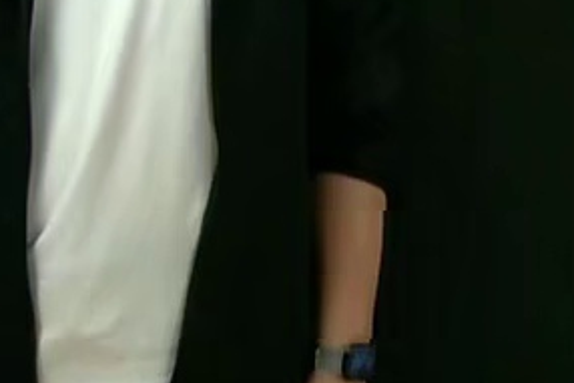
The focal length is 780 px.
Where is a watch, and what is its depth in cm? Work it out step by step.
Pixel: (350, 363)
Endpoints: (316, 362), (374, 362)
Apparent size = 374 − 316 = 58 px
Physical size ≈ 5.6 cm
Depth = focal length × physical size / apparent size = 780 × 5.6 / 58 = 75.3 cm
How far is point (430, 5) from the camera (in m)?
0.848
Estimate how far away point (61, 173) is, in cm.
66.4
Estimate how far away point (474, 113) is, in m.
0.870
